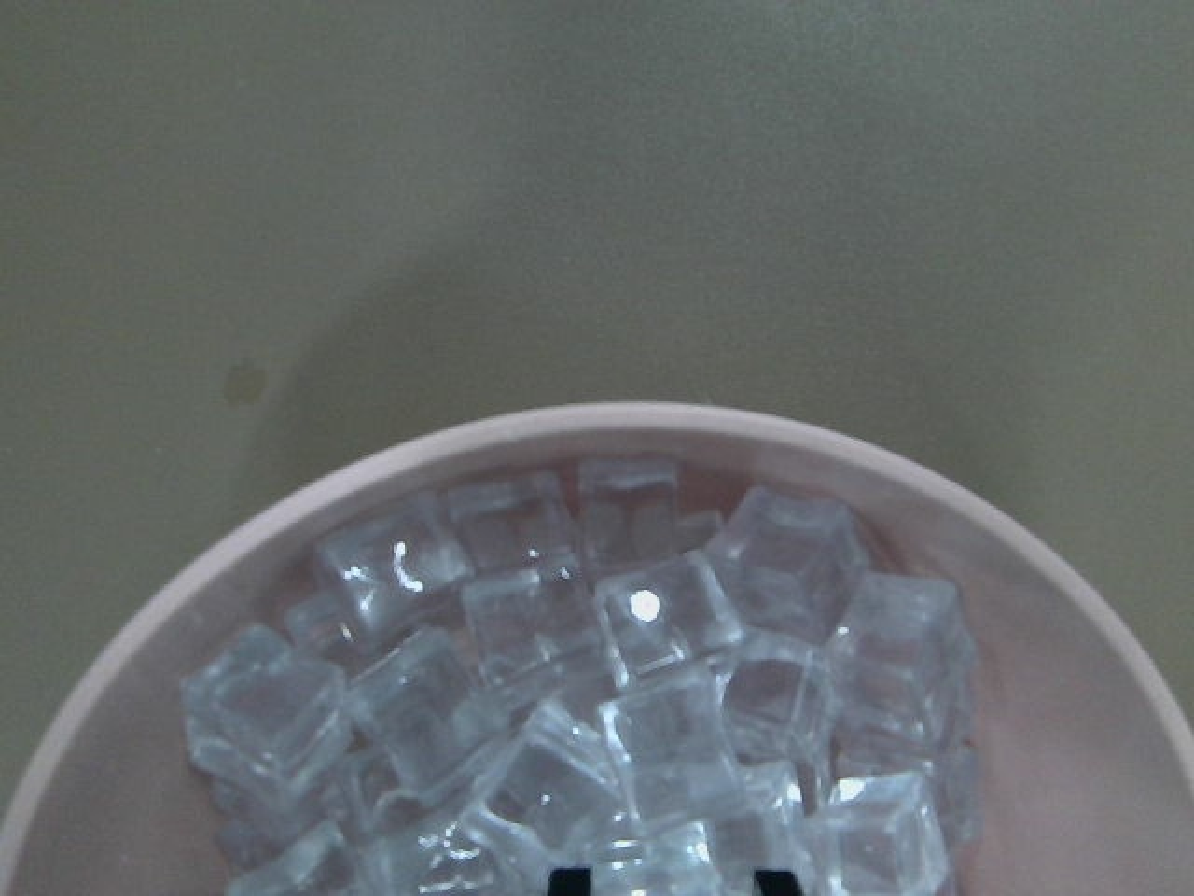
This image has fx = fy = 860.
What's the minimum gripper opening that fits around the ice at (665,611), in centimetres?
2.4
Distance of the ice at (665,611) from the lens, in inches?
6.6
